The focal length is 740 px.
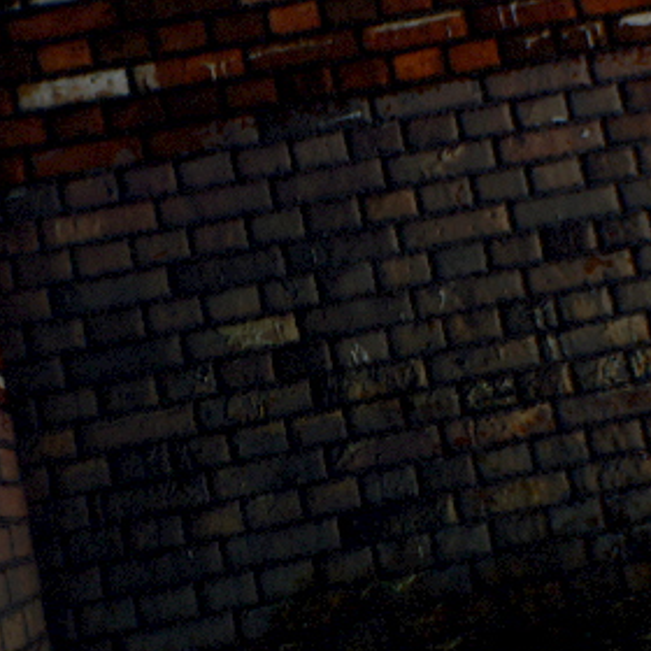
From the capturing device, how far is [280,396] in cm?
196

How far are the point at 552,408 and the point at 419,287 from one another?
483 millimetres

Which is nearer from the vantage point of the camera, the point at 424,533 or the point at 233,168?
the point at 424,533

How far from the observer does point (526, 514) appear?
1.95 meters

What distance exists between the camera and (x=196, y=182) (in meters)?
2.06

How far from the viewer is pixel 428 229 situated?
82.3 inches

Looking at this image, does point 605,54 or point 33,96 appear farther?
point 605,54

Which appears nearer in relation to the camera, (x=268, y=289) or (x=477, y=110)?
(x=268, y=289)

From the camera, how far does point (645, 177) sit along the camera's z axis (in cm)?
218

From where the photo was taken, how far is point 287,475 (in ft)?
6.29

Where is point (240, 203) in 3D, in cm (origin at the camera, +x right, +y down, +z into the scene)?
(-23, -32, 206)

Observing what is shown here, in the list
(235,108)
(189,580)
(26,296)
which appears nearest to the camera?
(189,580)

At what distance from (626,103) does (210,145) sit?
1165 mm

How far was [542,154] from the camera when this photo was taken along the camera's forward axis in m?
2.16

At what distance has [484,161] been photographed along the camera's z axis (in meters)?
2.14

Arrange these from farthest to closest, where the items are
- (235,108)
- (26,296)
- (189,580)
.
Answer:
(235,108), (26,296), (189,580)

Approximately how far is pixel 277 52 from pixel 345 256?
0.59 m

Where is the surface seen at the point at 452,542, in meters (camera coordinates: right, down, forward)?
(0.33, 0.58, 1.92)

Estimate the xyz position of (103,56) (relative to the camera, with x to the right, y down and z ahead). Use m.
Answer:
(-0.60, -0.71, 2.09)

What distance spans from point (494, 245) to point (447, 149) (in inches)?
11.5

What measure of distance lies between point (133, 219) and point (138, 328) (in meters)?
0.30

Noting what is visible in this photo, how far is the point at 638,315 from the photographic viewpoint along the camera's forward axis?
82.5 inches

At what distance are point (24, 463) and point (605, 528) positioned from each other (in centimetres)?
154
